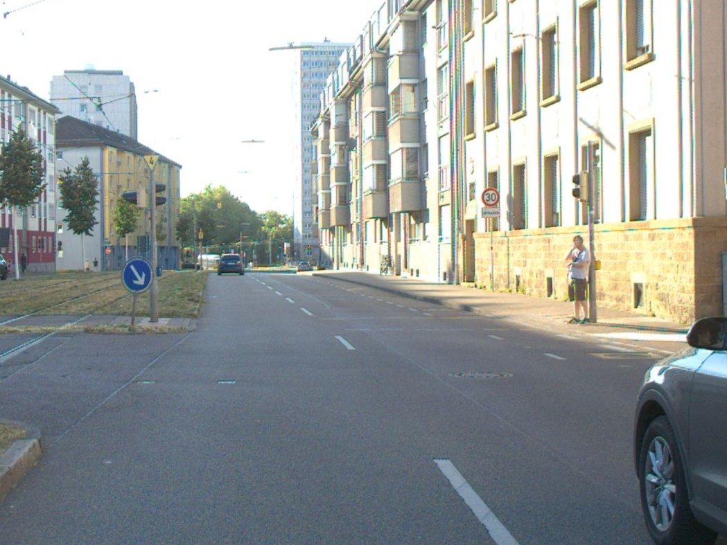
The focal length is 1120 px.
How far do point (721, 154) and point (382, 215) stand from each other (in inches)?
1504

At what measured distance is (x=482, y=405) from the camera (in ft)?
37.0

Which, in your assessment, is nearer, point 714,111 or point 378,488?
point 378,488

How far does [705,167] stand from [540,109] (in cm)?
1049

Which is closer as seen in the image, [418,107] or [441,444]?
[441,444]

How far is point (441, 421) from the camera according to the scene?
1008 centimetres

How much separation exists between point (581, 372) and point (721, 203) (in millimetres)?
9811

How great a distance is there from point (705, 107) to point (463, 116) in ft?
66.4

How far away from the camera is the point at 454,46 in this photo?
4294cm

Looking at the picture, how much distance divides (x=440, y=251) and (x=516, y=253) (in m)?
11.6

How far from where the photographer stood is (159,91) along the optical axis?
105 feet

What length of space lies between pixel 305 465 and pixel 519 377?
6.06 m

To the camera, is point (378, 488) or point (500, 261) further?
point (500, 261)

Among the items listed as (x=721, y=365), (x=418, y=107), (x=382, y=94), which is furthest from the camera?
(x=382, y=94)

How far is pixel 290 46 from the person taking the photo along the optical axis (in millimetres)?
39080

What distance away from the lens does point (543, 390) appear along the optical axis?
12374 millimetres

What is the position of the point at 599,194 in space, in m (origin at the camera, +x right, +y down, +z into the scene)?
(5.91, -1.88, 28.89)

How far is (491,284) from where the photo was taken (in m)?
38.4

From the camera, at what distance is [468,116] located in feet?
138

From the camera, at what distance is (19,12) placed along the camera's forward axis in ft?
63.5

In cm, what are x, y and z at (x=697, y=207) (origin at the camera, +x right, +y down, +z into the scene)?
(653, -123, 2272)

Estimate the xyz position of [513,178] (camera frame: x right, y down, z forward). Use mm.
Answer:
(4704, -2843, 35915)

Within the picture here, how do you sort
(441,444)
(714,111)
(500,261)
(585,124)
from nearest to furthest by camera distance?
(441,444) → (714,111) → (585,124) → (500,261)
